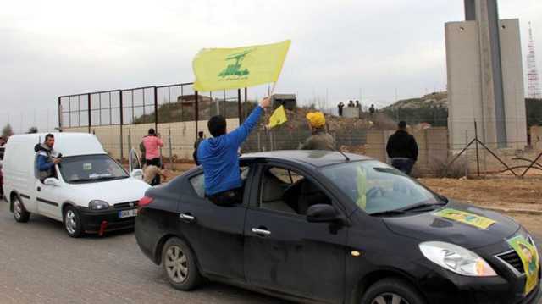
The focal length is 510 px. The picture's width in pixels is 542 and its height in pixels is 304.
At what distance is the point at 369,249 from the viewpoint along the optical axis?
3943mm

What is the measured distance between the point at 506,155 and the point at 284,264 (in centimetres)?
2034

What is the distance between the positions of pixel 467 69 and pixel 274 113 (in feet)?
56.4

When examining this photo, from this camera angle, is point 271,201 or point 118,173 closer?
point 271,201

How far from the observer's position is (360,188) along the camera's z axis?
178 inches

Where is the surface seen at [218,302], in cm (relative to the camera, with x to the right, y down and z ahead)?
(-53, 154, 521)

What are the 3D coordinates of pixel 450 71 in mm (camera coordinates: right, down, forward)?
(8316, -3718, 23500)

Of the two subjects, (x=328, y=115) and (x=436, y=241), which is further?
(x=328, y=115)

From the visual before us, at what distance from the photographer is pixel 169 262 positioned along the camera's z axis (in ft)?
19.0

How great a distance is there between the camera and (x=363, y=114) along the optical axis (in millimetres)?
40000

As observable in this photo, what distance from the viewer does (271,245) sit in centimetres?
464

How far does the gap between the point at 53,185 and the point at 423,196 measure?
7.19 meters

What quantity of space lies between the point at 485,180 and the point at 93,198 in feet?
39.7

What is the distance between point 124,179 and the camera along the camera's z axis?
32.4ft

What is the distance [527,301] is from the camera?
3750mm

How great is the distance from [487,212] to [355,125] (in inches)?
1302

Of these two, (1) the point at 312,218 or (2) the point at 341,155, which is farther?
(2) the point at 341,155

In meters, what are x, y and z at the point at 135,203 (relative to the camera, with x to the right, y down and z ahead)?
(-2.37, 0.91, 8.94)

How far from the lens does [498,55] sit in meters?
23.2

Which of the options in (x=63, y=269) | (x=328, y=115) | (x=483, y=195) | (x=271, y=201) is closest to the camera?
(x=271, y=201)

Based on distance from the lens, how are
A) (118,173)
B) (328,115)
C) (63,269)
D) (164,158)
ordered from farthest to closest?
(328,115), (164,158), (118,173), (63,269)

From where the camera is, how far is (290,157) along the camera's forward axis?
5.11m

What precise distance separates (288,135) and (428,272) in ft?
55.5
